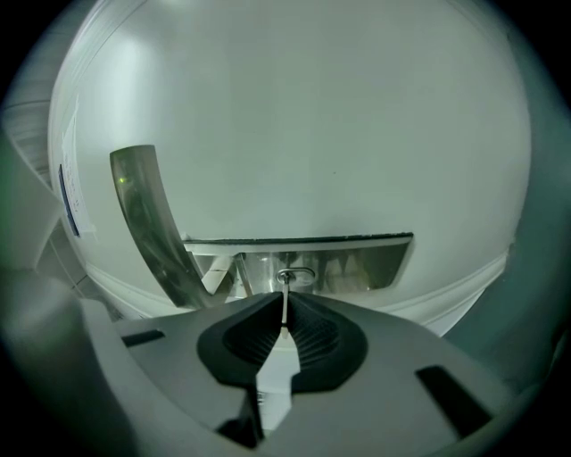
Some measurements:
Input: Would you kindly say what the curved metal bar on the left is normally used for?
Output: It looks like a handle, which is normally used for pulling or pushing something open.
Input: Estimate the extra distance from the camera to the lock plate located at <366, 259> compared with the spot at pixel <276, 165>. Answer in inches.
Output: 1.1
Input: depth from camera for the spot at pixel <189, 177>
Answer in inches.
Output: 4.7
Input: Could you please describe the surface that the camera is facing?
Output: The camera is facing a smooth, pale surface with metal fittings on it.
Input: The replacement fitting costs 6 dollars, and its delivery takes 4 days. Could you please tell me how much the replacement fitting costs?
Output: 6 dollars
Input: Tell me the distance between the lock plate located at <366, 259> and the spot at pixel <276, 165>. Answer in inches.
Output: 5.6
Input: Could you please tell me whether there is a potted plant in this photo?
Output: No, there is no potted plant in the photo.
